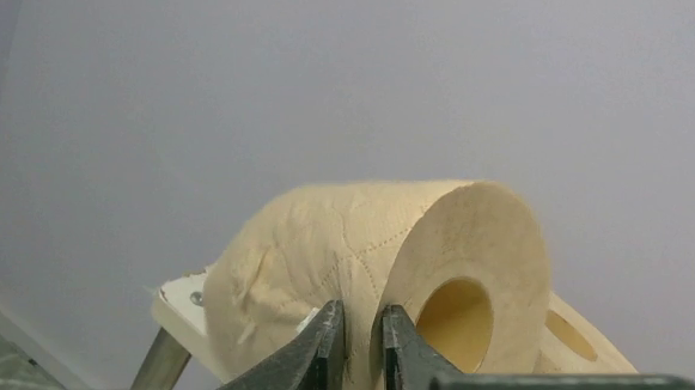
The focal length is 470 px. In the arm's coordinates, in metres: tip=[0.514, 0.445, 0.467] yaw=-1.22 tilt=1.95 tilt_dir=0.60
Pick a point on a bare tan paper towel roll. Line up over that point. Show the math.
Bare tan paper towel roll: pixel (451, 251)
Going straight down, the gripper lands at: (374, 308)
Gap right in the picture ≈ 0.016 m
Gap up in the picture ≈ 0.018 m
Picture right, in the arm's axes = (cos(yaw), sin(yaw)) = (cos(-1.22), sin(-1.22)) = (0.344, -0.939)
Picture up, in the arm's axes = (-sin(yaw), cos(yaw)) = (0.939, 0.344)
Move = gap right · picture right + gap up · picture up = 0.016 · (0.344, -0.939) + 0.018 · (0.939, 0.344) = (0.022, -0.009) m
Goal = tip + move = (0.514, 0.445) + (0.022, -0.009) = (0.536, 0.436) m
Length of the move = √(0.022² + (-0.009)²) = 0.024 m
Lined up to begin with (within 0.02 m)? 0.024 ≥ 0.02, so no
